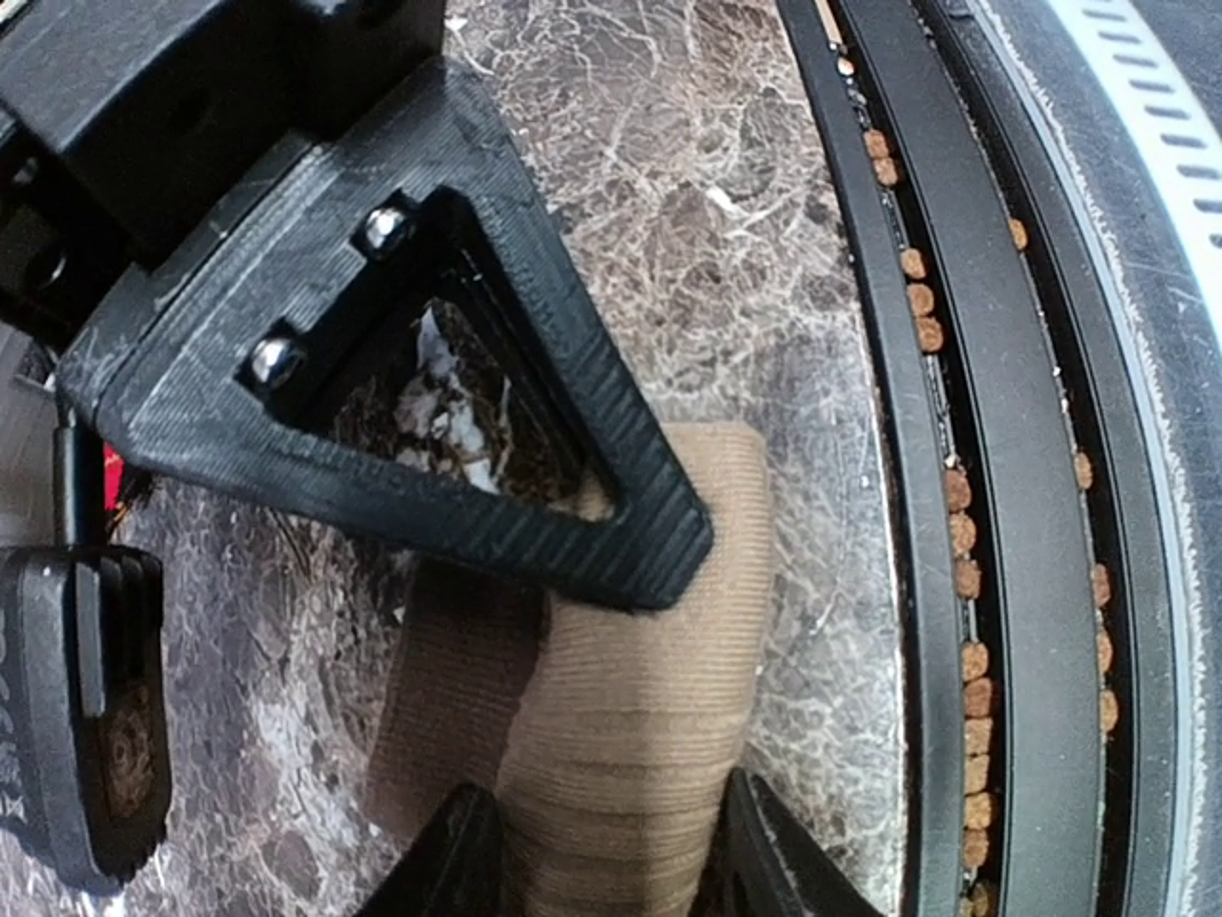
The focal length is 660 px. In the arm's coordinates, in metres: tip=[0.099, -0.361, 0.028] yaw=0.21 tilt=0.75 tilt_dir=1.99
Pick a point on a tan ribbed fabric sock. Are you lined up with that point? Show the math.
Tan ribbed fabric sock: pixel (625, 736)
Going straight down, the gripper lands at: (610, 807)
Error right in the picture ≈ 0.004 m
Error up in the picture ≈ 0.013 m
Picture right, in the arm's axes = (cos(yaw), sin(yaw)) = (cos(0.21), sin(0.21)) = (0.978, 0.208)
Picture up, in the arm's axes = (-sin(yaw), cos(yaw)) = (-0.208, 0.978)
Move = error right * picture right + error up * picture up = 0.004 * (0.978, 0.208) + 0.013 * (-0.208, 0.978) = (0.001, 0.014) m
New position = tip + move = (0.099, -0.361) + (0.001, 0.014) = (0.100, -0.347) m
Distance to move = sqrt(0.001^2 + 0.014^2) = 0.014 m
Lined up (within 0.02 m)? 0.014 < 0.02, so yes
